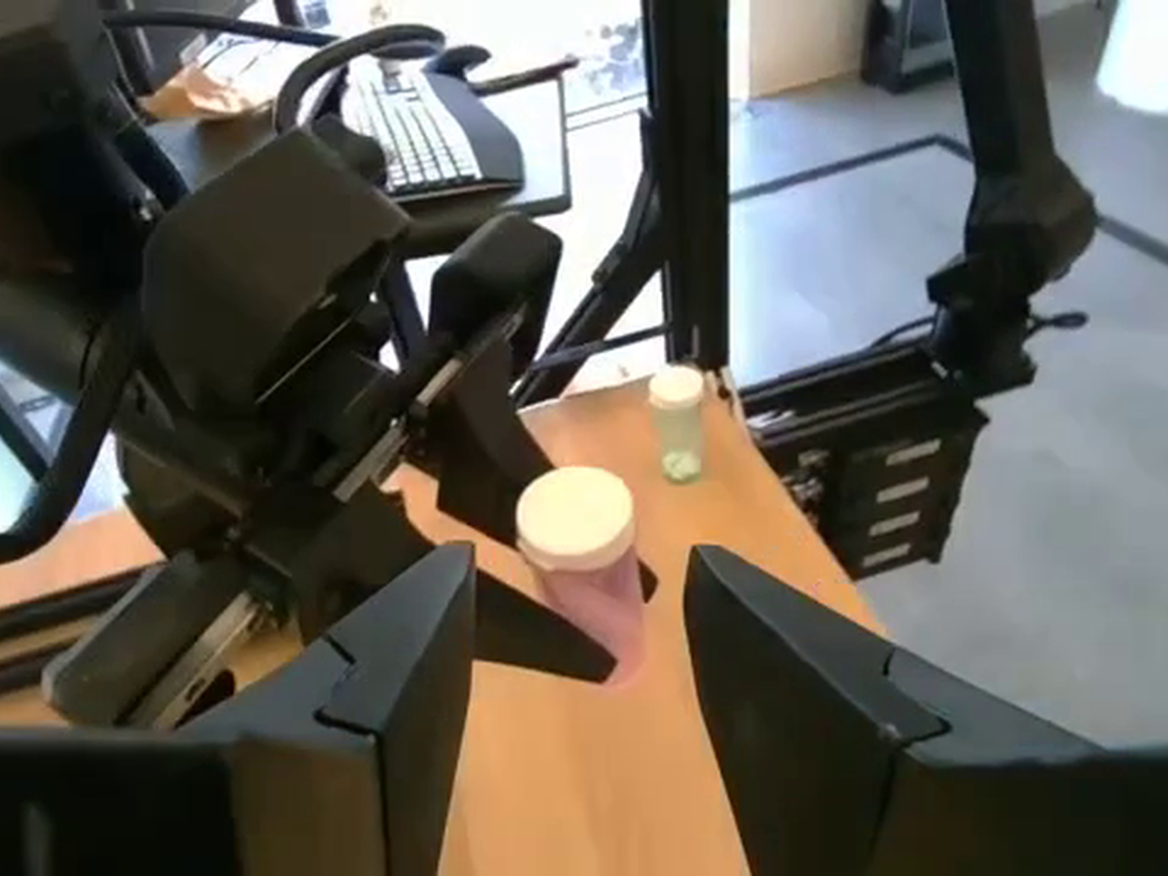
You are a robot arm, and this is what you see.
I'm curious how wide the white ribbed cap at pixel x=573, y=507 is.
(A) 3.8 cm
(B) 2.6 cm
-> (B)
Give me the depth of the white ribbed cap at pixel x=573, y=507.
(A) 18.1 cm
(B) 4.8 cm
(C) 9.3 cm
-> (A)
